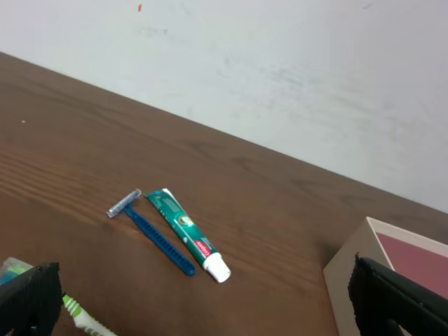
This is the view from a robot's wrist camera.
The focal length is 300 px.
Determine the left-right offset of the toothpaste tube seen at (165,203) from the fingertips. Report lengths in mm. -> left: 42 mm
Tell me whether the jaws would still fall short of the toothpaste tube seen at (165,203) once pushed 400 mm along their axis. Reply YES or NO. -> NO
